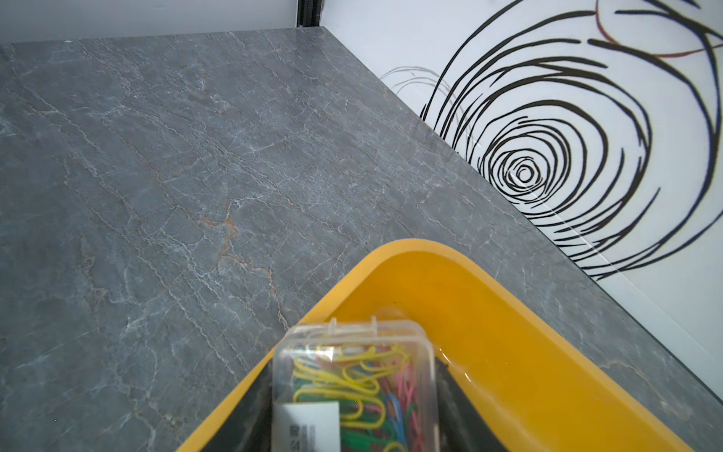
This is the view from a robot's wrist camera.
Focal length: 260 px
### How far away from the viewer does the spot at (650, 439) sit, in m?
0.13 m

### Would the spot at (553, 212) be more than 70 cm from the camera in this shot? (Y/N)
N

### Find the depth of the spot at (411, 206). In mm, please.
268 mm

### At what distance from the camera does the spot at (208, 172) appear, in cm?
22 cm

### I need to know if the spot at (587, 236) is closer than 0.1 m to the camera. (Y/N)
N

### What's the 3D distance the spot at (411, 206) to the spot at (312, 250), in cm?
11 cm

